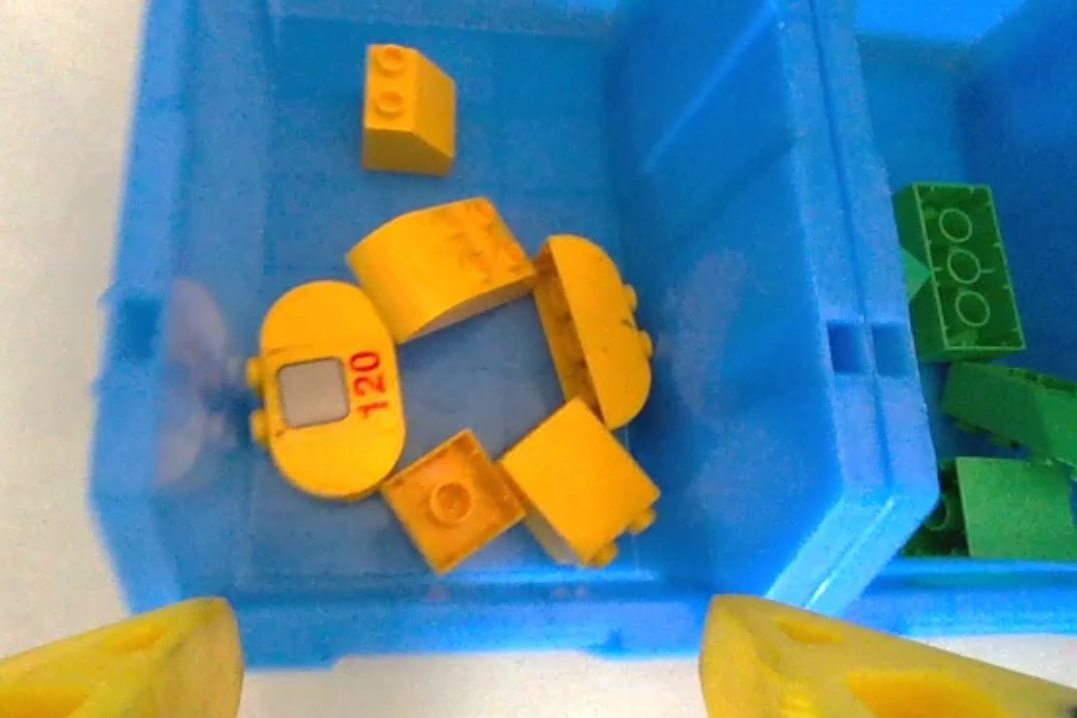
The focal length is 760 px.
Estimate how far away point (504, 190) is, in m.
0.278
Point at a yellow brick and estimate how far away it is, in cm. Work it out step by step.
Pixel: (411, 93)
Edge pixels: (407, 171), (412, 49)
Size in pixels = √((412 - 407)² + (171 - 49)²) = 122 px
Physical size ≈ 4.0 cm
Distance from the camera = focal length · physical size / size in pixels = 760 · 4.0 / 122 = 24.9 cm
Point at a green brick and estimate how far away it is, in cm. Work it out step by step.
Pixel: (1014, 504)
Edge pixels: (1008, 559), (1012, 460)
Size in pixels = √((1012 - 1008)² + (559 - 460)²) = 99 px
Physical size ≈ 3.1 cm
Distance from the camera = focal length · physical size / size in pixels = 760 · 3.1 / 99 = 23.8 cm
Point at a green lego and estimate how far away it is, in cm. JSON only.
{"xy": [967, 320], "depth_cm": 26.5}
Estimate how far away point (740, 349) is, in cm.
19.1
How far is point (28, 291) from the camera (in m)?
0.248
